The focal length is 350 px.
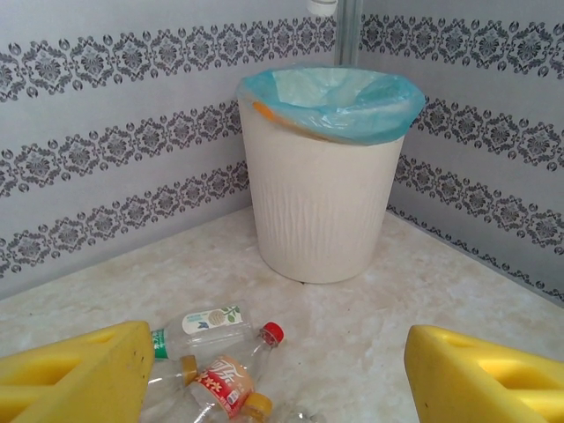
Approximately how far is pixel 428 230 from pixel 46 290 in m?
0.767

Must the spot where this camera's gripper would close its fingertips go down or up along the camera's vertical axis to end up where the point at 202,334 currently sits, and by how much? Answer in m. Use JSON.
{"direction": "down", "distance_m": 0.120}

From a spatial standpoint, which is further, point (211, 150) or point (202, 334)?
point (211, 150)

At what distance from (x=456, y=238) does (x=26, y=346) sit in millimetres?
786

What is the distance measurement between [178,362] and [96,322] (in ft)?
0.602

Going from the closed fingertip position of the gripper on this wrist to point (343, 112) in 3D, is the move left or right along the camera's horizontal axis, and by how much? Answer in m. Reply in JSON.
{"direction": "right", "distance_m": 0.076}

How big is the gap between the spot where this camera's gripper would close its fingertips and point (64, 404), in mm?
51

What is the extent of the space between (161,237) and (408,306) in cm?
48.6

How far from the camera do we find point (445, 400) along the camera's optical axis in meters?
0.074

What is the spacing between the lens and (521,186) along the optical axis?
58.7 centimetres

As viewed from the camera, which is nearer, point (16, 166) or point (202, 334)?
point (202, 334)

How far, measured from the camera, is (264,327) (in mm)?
463

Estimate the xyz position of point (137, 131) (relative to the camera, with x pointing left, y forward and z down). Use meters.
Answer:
(0.241, 0.599, -0.143)

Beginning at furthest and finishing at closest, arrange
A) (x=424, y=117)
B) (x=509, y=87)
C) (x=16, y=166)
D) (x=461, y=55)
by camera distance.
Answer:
(x=424, y=117), (x=461, y=55), (x=509, y=87), (x=16, y=166)

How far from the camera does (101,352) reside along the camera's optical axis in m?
0.072

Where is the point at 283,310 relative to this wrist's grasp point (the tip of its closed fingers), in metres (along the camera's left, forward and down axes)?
(-0.010, 0.446, 0.116)

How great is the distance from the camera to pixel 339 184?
0.460 m

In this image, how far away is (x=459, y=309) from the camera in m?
0.531

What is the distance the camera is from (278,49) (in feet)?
2.271

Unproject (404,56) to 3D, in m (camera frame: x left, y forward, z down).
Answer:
(-0.253, 0.681, -0.312)

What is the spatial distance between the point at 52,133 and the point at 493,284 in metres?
0.746

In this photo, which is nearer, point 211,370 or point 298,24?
point 211,370

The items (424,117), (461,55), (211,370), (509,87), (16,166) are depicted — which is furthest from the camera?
(424,117)

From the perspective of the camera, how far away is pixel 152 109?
59.8cm

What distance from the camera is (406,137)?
74.1cm

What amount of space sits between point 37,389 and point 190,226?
70.2 cm

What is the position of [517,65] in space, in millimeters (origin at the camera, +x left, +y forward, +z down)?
(-375, 532, -231)
